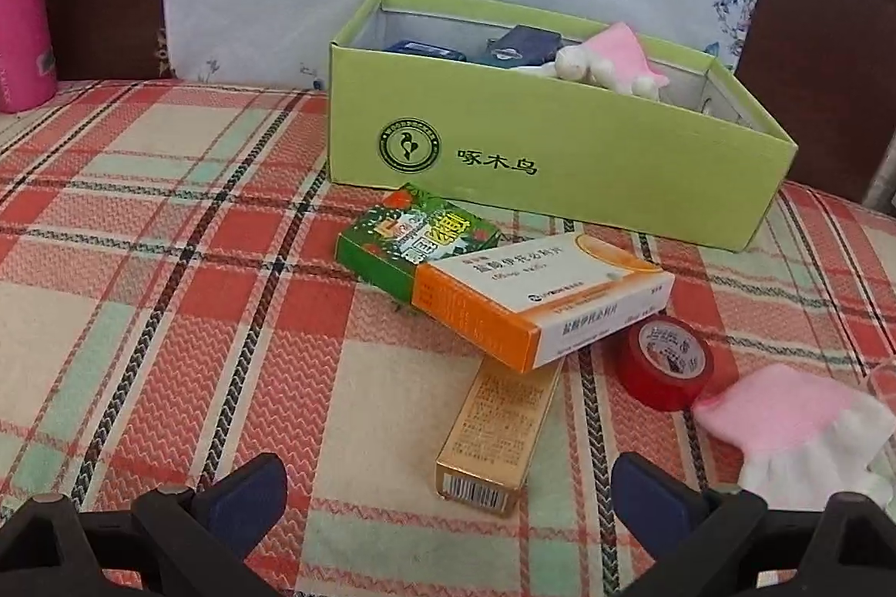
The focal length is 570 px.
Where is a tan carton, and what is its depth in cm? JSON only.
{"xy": [498, 430], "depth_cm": 20.5}
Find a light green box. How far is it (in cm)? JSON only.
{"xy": [556, 161], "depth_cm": 31.3}
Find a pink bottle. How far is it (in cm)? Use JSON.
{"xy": [13, 3], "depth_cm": 31.7}
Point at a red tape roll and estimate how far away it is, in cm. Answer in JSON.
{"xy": [668, 361], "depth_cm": 24.9}
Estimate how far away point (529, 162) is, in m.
0.32
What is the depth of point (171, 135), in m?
0.35
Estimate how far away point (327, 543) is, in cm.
18.8
